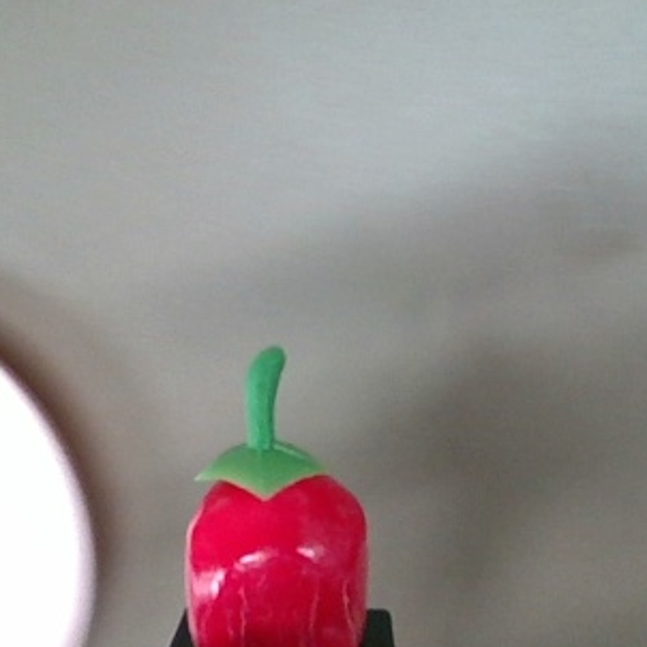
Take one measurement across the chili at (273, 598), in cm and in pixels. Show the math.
Real size ≈ 3.0 cm
Edge pixels: (187, 598), (367, 598)
Size in the image = 367 - 187 = 180 px
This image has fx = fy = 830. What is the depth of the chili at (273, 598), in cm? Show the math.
Depth = focal length · real size / size in the image = 830 · 3.0 / 180 = 13.8 cm
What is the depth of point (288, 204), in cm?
29.2
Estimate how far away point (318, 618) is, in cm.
13.2
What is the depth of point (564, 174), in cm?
27.4
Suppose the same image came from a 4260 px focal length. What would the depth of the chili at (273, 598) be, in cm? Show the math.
Depth = focal length · real size / size in the image = 4260 · 3.0 / 180 = 71.0 cm
